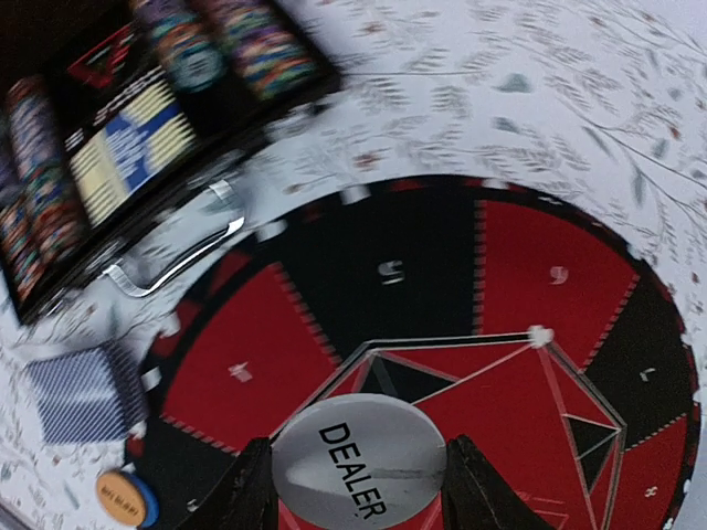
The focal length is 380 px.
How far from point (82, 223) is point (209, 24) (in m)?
0.162

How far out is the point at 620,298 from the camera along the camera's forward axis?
0.749ft

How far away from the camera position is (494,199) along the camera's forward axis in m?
0.236

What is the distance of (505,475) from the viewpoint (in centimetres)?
21.8

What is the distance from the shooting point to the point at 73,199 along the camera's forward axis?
0.683 feet

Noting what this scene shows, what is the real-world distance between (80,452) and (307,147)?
0.980 ft

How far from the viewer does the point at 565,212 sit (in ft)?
0.768

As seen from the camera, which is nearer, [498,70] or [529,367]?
[529,367]

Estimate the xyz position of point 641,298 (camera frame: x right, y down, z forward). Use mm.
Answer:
(217, 27, 228)

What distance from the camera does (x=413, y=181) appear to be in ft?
0.777

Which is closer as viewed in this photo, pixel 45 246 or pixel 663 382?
pixel 45 246

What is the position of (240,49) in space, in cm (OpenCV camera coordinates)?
(-7.3, -13.6, 20.7)

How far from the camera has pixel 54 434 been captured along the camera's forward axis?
0.191 metres

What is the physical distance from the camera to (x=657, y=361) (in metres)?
0.223

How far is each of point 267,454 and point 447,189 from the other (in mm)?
195

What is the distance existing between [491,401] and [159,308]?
0.751ft
